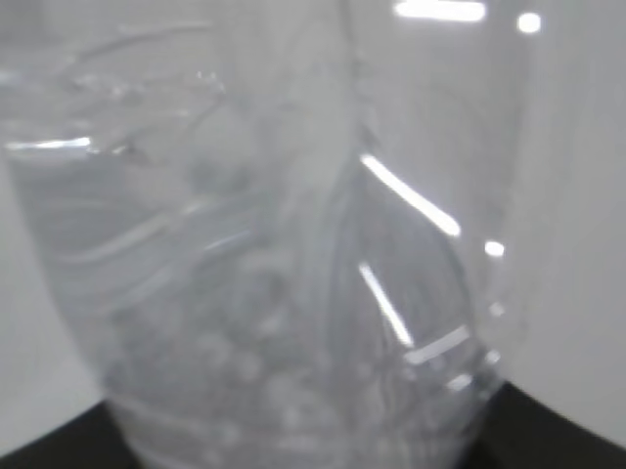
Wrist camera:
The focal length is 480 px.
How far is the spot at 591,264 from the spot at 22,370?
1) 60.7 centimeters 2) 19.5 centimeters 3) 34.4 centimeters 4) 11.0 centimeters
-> 3) 34.4 centimeters
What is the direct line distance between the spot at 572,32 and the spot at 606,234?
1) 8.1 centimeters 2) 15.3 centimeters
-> 2) 15.3 centimeters
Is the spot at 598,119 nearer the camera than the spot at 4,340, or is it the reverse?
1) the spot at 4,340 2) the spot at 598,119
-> 1) the spot at 4,340
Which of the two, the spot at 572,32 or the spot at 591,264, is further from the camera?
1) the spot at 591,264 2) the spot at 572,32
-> 2) the spot at 572,32
